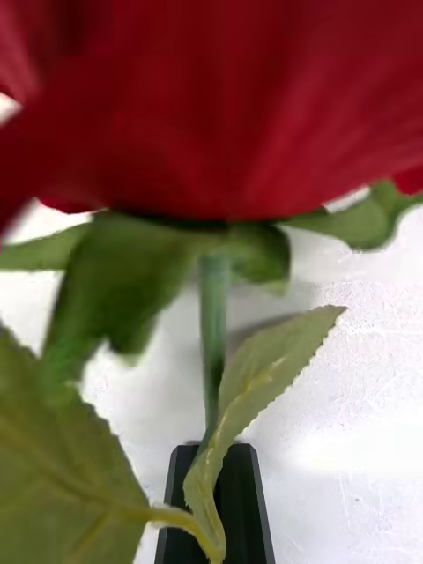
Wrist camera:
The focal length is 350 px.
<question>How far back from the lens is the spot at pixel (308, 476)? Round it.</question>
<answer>10 centimeters</answer>
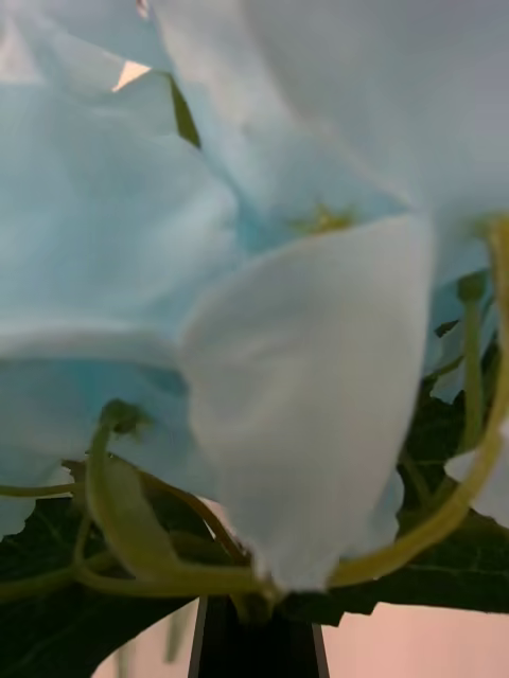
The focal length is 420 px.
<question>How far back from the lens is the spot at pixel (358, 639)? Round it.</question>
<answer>24 centimeters</answer>
